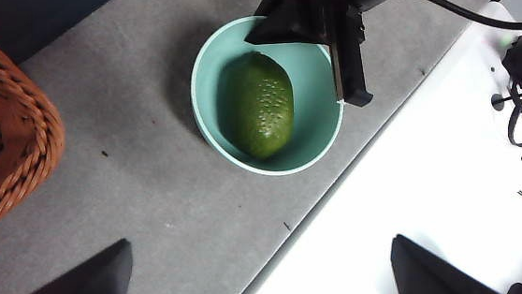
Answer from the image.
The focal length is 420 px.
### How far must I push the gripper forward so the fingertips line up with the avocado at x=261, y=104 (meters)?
0.203m

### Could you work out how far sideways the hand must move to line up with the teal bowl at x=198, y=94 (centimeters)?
left 4.9cm

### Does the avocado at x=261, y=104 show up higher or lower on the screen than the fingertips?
higher

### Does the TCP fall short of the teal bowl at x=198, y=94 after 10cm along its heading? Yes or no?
yes

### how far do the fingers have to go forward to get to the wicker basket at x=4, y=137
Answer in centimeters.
15.7cm

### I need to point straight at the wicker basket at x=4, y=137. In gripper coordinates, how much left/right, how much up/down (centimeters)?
left 16.9cm / down 2.1cm

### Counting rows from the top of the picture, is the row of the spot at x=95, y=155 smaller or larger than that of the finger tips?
smaller

